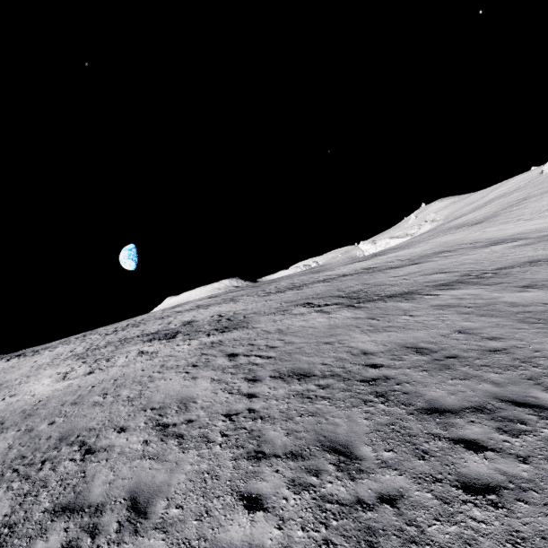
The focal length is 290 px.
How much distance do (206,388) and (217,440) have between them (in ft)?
11.8

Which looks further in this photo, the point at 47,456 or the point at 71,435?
the point at 71,435

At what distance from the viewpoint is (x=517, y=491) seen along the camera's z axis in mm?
4306

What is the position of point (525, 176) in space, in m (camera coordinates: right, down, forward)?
(68.89, -26.69, 80.22)

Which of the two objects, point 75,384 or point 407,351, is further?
point 75,384

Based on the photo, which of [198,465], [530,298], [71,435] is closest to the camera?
[198,465]

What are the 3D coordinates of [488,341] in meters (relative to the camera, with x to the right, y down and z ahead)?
(7.10, 2.25, 9.61)

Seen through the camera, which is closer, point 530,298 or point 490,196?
point 530,298

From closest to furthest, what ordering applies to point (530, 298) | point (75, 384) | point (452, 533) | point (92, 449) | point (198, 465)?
point (452, 533) → point (198, 465) → point (92, 449) → point (530, 298) → point (75, 384)

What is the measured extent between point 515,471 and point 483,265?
72.9ft

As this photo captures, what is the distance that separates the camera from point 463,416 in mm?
6174

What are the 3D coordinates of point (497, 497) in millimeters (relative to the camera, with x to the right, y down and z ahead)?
(3301, 3316, 4269)

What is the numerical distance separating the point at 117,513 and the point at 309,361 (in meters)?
7.15

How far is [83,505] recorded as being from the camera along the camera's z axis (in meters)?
5.89

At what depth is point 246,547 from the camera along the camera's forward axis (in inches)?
168

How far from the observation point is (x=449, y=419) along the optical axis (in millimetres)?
6169

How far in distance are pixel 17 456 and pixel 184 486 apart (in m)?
6.99

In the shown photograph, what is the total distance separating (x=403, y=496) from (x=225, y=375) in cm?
801

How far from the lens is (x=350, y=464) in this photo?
546 cm

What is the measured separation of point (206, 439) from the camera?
7280 mm

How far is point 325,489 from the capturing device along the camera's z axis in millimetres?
5000

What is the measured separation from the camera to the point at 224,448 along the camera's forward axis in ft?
22.1

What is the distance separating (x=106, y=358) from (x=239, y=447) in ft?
67.7
